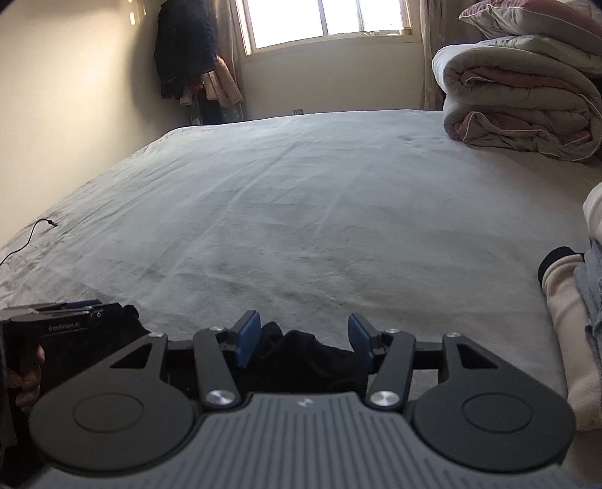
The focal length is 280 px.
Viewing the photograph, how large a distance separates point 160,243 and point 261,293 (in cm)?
21.9

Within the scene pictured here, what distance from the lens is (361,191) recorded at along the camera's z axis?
0.425m

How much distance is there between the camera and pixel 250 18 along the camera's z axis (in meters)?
1.836

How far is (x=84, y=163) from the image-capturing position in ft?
4.662

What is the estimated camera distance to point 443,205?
357 millimetres

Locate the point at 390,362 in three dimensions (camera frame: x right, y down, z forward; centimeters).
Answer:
(2.5, 3.3, 7.3)

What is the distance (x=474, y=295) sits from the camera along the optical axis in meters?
0.220

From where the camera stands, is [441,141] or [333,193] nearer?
[333,193]

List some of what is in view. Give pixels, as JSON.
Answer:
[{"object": "thin black cable", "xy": [26, 240]}, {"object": "dark cuff", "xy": [553, 259]}]

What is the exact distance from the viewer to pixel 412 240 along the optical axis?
30.4cm

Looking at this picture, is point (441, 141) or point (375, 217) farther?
point (441, 141)

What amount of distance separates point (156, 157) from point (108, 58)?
142.2cm

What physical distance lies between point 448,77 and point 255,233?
0.596 metres

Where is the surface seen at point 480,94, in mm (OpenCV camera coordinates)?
(435, -381, 506)

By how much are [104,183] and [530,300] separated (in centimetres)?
124.6

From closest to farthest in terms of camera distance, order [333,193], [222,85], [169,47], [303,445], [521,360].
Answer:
[303,445], [521,360], [333,193], [169,47], [222,85]

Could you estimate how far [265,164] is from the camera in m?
0.618

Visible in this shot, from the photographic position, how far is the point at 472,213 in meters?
0.329
